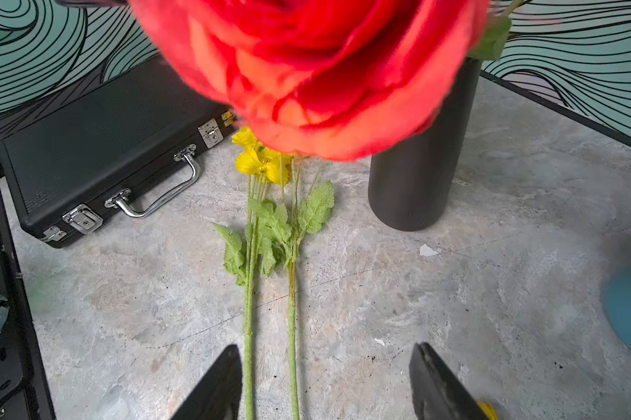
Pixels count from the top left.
Looking down the gripper's axis, how far ahead of the tips is the black vase, in inches? Digits only.

8.6

Where does the black vase sit, left or right, with respect to the gripper?

right

From the tips of the fingers, how far is it to the shiny metal handle, in inches? Digits only.

16.6

